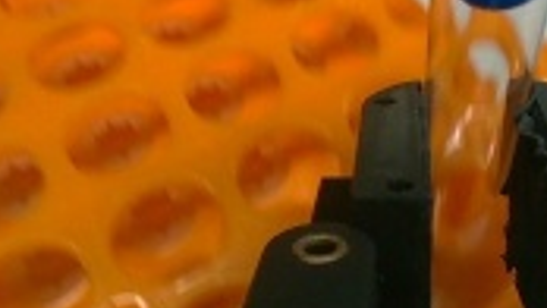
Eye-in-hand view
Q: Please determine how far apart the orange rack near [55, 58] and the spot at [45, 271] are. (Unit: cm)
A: 4.7 centimetres.
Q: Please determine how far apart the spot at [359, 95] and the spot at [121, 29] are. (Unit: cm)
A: 5.2 centimetres.
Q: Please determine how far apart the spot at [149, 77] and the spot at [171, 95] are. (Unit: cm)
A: 0.7 centimetres.
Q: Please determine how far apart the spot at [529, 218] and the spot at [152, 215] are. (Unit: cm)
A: 6.6 centimetres.
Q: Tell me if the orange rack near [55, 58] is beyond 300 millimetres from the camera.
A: No.
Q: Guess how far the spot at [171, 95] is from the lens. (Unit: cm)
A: 13.5 centimetres.
